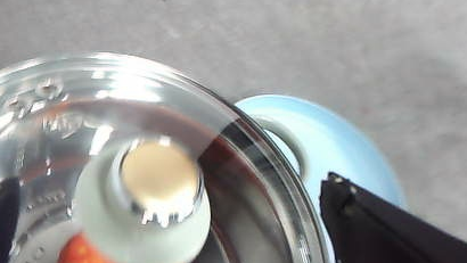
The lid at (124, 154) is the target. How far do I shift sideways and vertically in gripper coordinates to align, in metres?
0.023 m to the left, 0.046 m down

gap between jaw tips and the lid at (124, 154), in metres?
0.119 m

